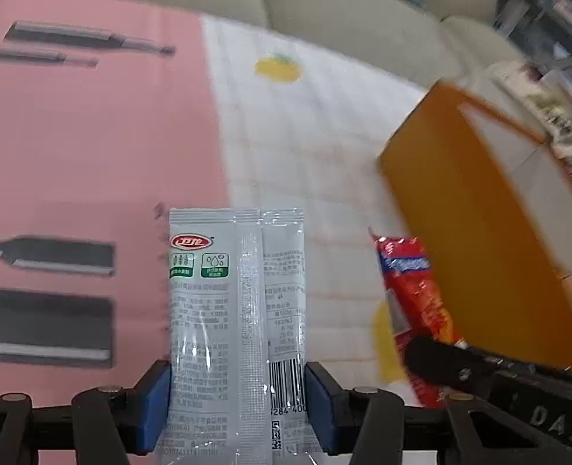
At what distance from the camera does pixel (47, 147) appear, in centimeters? 27.4 cm.
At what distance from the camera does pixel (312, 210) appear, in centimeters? 35.6 cm.
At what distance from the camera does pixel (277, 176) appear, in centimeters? 36.2 cm.
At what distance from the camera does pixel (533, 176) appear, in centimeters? 48.9 cm.
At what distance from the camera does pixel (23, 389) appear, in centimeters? 17.7 cm.
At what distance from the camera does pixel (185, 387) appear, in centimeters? 12.8 cm.
